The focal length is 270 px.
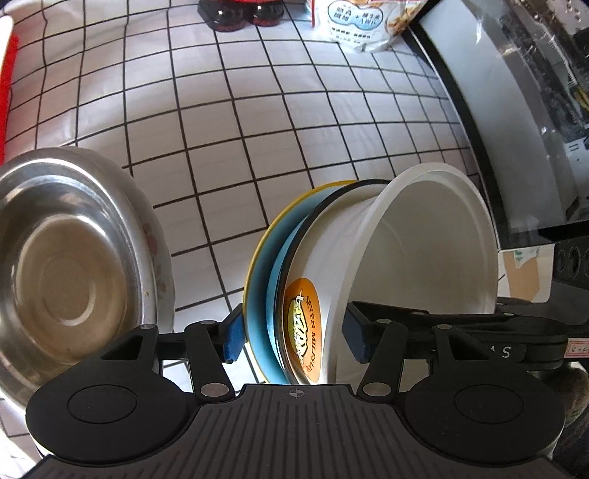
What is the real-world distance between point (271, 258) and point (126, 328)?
0.122 metres

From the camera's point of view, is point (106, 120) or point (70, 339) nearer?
point (70, 339)

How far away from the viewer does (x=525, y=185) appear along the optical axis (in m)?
0.237

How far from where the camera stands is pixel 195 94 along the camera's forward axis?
204 millimetres

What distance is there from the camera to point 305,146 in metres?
0.234

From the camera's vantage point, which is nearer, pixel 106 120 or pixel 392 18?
pixel 106 120

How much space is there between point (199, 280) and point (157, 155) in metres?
0.104

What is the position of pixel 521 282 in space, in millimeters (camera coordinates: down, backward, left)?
(69, -346, -384)

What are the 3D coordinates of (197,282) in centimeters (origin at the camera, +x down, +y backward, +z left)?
(3.0, -19.2, 7.3)

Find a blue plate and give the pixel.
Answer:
(274, 294)

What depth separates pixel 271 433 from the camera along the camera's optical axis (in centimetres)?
4.5

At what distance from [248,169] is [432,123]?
0.819ft

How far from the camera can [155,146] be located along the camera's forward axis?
19.0 centimetres

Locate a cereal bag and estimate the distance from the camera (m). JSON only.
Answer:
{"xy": [361, 26], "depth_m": 0.219}

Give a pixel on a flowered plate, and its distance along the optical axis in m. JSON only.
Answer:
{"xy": [161, 265], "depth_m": 0.140}

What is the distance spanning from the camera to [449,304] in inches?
6.32

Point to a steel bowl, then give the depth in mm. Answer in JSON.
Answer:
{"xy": [66, 265], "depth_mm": 150}

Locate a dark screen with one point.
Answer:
(515, 110)

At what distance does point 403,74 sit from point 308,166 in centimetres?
21.5

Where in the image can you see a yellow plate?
(254, 272)

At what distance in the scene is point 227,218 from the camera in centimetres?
20.5

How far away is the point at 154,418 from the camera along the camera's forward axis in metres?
0.045

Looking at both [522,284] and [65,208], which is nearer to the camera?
[65,208]
